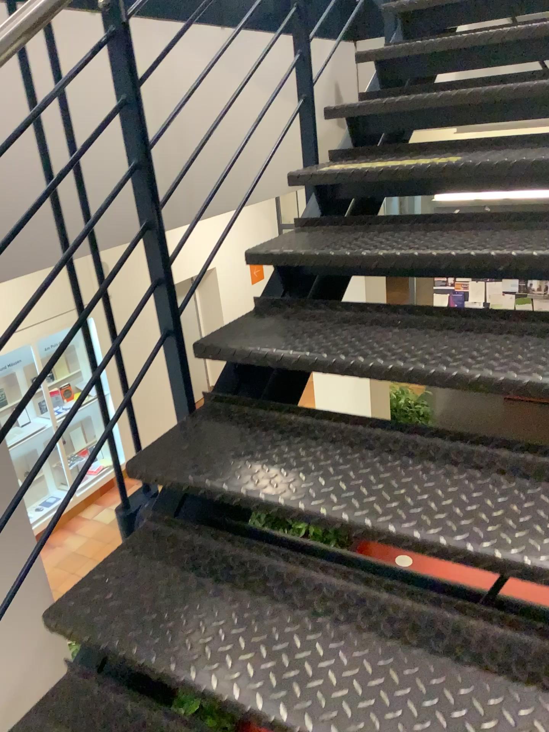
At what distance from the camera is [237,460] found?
130 cm

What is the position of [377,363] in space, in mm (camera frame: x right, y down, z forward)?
(223, 11, 1297)

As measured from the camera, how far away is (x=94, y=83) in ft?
8.29

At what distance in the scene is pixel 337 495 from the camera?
45.4 inches

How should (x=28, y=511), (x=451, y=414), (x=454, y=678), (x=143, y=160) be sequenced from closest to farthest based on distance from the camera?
(x=454, y=678) → (x=451, y=414) → (x=143, y=160) → (x=28, y=511)

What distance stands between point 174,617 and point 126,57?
1187 millimetres

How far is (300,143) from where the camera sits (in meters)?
2.13

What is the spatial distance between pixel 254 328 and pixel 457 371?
0.55 m

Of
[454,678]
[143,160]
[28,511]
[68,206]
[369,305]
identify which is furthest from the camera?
[68,206]

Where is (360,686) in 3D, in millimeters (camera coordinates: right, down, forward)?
(138, 522, 965)

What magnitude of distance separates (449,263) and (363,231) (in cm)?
31

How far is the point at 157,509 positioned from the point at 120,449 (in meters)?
0.18

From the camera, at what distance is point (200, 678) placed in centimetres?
101

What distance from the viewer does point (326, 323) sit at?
154cm

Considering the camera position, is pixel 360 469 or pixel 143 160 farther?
pixel 143 160

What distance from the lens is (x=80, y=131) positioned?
92.8 inches

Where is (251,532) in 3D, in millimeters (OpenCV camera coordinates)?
(-50, 399, 1393)

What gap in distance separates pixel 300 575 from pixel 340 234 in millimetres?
924

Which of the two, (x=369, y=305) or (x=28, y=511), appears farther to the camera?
(x=28, y=511)

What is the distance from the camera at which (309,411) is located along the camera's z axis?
148 centimetres

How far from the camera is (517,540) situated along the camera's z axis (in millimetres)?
980

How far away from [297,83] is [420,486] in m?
1.53

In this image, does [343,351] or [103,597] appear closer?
[103,597]
